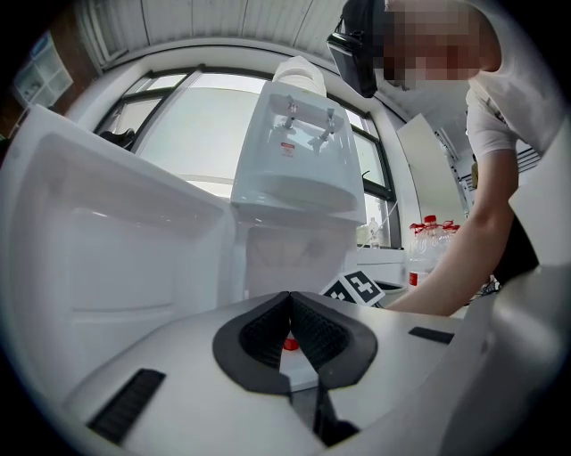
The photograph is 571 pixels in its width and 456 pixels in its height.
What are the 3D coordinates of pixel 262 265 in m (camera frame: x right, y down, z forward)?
(-0.046, 0.078, 0.259)

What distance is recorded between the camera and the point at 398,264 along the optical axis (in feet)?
2.58

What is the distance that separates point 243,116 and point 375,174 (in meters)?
1.53

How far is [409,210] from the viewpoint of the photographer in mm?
1128

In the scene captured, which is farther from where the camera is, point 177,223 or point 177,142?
point 177,142

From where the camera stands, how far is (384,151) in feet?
4.65

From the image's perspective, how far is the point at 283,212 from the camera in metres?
0.25

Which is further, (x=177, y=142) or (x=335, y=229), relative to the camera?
(x=177, y=142)

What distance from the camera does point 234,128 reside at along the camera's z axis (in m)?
0.98

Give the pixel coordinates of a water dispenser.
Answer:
(293, 169)

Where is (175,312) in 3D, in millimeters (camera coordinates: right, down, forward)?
(-167, 130, 148)

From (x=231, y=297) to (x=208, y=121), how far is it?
1408mm

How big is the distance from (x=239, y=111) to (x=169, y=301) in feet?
5.00

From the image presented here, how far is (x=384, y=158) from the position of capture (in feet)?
4.61

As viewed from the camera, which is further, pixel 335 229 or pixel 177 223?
pixel 335 229

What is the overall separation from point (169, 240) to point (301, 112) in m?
0.44

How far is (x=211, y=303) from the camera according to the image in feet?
0.59

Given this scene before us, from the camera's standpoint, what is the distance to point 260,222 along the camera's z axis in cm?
25.5
